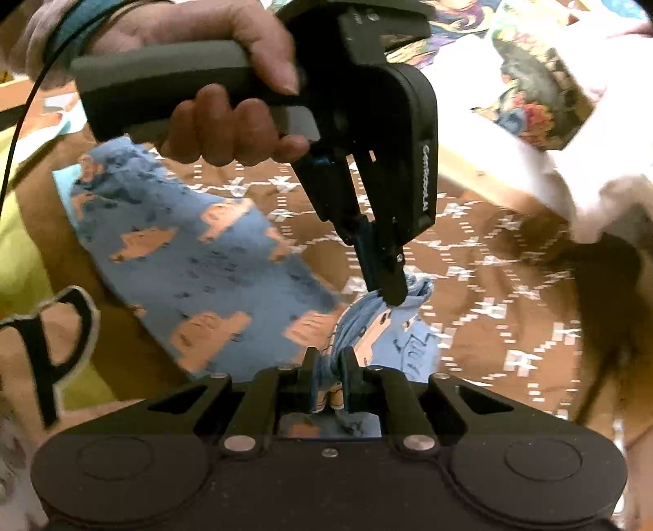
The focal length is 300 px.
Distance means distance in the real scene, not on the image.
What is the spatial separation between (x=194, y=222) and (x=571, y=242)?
1.759 feet

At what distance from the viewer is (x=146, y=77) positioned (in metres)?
0.084

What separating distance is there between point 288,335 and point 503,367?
8.75 inches

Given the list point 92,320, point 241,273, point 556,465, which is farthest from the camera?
point 241,273

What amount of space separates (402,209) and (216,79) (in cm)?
10.3

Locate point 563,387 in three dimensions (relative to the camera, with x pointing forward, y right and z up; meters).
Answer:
(0.239, 0.246, -0.110)

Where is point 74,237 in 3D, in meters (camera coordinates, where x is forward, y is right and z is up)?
(0.281, -0.325, 0.057)

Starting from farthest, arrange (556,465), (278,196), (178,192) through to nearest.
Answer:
(278,196), (178,192), (556,465)

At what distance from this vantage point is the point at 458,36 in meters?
0.433

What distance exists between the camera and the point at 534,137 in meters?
0.462

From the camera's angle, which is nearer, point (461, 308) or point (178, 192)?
point (461, 308)

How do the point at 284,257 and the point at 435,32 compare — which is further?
the point at 435,32

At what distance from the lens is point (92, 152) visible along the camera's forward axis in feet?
1.003

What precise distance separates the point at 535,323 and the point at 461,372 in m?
0.105

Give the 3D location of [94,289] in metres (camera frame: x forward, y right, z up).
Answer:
(0.251, -0.250, -0.007)

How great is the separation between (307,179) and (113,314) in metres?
0.224

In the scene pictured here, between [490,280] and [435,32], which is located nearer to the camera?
[490,280]

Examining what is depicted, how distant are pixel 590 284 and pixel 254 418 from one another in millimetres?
449

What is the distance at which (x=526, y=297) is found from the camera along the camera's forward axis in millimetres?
311

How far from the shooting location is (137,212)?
341mm

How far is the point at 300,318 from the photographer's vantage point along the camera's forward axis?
30.2 cm

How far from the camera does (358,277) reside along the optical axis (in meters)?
0.351

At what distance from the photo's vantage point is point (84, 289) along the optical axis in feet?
0.808
